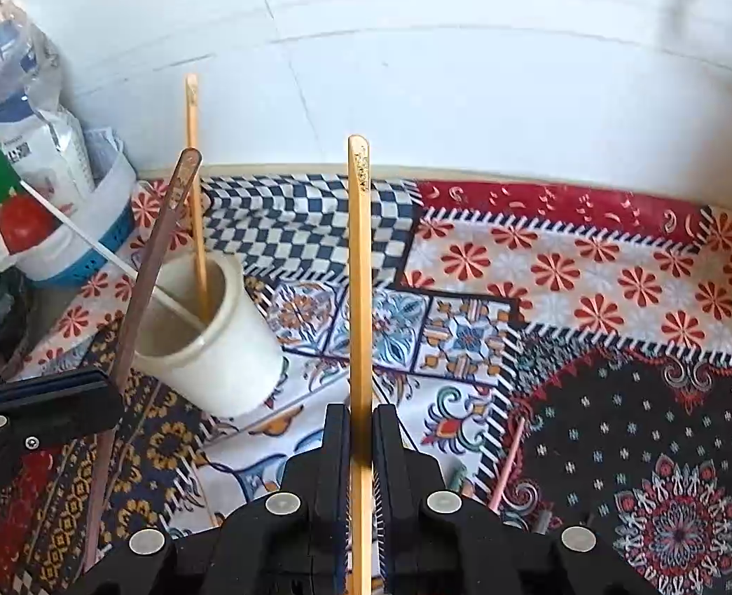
Of the spot at 103,273 and the spot at 204,348, nearest the camera position is the spot at 204,348.
In camera coordinates, the spot at 375,220 has a depth of 39.3 cm.
Looking through the camera, the spot at 437,68 is about 27.5 cm away.
The distance between the lens and the spot at 485,288 is 32.6 cm.
